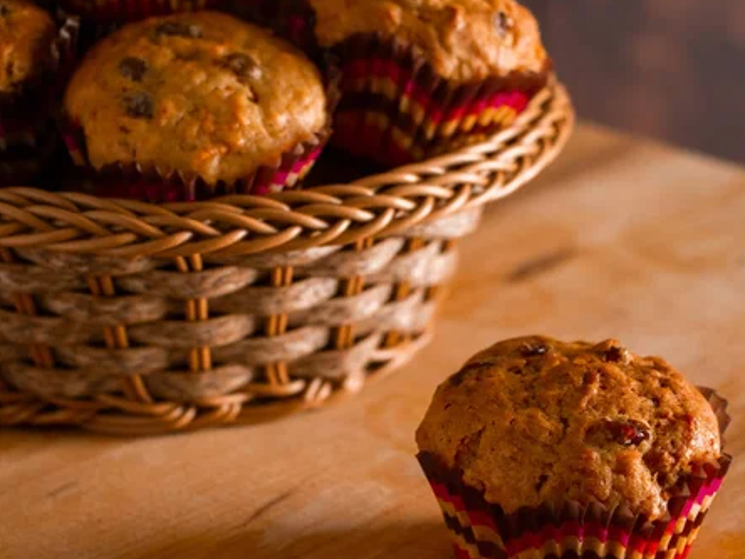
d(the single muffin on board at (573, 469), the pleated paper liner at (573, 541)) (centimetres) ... 1.6
